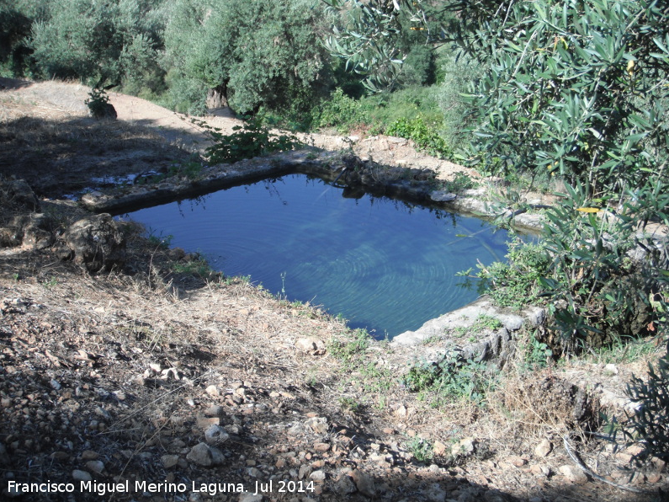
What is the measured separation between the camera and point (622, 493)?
3478 millimetres

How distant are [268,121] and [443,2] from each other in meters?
10.1

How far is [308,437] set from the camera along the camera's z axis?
357cm

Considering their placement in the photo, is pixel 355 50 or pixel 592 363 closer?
pixel 355 50

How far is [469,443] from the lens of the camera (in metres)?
3.86

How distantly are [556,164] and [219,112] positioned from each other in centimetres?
1787

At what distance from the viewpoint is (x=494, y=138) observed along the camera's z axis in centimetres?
277

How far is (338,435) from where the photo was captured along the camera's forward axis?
366 cm

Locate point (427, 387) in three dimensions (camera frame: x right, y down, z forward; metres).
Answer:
(0.76, 1.11, 4.69)

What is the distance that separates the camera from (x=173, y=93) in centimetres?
1979

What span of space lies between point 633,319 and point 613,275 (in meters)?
1.08

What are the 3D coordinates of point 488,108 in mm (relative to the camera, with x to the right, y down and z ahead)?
(759, -703, 2849)

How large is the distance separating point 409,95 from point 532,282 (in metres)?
16.7

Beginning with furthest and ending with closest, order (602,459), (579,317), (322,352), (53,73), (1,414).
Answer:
(53,73) → (322,352) → (602,459) → (1,414) → (579,317)

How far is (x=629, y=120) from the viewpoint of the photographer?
278cm

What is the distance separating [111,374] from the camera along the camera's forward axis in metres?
3.97

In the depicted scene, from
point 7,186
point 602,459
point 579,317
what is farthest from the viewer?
point 7,186

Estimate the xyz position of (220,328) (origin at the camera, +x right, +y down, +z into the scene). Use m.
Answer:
(-1.06, 0.71, 5.36)

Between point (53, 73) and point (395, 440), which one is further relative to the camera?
point (53, 73)

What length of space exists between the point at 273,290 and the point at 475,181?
5.30m

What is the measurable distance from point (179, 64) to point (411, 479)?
64.3 ft

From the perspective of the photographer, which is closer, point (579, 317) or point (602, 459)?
point (579, 317)

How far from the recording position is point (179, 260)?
7198 mm
